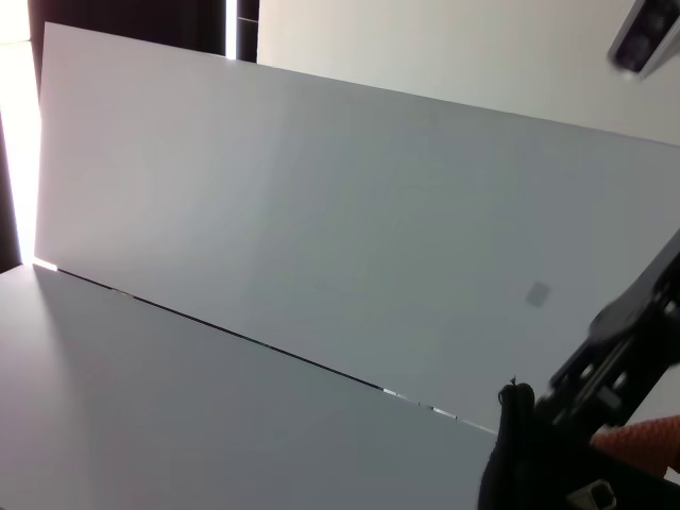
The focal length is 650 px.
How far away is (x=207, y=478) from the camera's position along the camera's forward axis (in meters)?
0.684

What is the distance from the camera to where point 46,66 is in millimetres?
937

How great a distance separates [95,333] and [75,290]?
0.133m

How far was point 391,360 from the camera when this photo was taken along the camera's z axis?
2.725 feet

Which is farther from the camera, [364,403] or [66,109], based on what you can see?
[66,109]

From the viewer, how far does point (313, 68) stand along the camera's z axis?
5.458 ft

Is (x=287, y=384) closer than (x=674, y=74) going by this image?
Yes

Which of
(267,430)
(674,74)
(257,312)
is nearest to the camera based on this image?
(267,430)

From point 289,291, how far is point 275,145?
19.6 cm

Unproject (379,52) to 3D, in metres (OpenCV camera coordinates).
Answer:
(0.112, -0.491, 1.552)

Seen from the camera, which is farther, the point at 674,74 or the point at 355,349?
the point at 674,74

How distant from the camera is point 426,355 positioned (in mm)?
806

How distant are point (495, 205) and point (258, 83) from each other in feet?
1.063

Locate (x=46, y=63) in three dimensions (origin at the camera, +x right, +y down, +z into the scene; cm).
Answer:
(-41.0, -27.9, 93.6)

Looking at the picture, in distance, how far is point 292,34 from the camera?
1662 mm

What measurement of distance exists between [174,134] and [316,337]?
0.333 m

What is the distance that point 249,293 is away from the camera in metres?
0.900

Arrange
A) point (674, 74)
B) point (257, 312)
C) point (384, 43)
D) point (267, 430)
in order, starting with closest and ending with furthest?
point (267, 430), point (257, 312), point (674, 74), point (384, 43)

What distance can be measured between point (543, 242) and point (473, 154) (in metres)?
0.122

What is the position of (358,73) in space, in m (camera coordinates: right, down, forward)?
(0.063, -0.455, 1.601)

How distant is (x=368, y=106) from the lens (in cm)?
74.8

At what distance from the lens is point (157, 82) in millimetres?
862

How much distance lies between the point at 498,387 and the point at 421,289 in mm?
147
